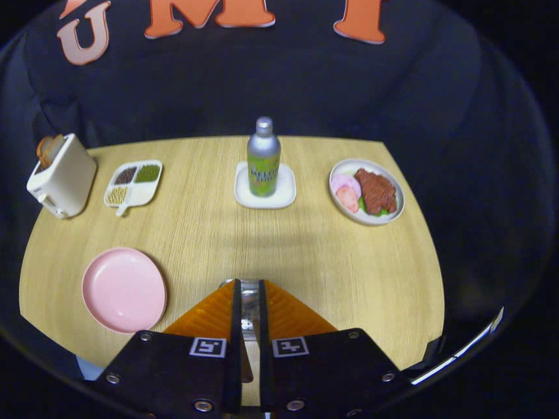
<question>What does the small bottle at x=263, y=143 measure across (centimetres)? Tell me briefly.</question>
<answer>A grasp on the small bottle at x=263, y=143 requires a jaw opening of about 6cm.</answer>
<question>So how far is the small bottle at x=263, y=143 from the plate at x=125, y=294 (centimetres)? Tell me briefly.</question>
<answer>The small bottle at x=263, y=143 and the plate at x=125, y=294 are 42cm apart.</answer>
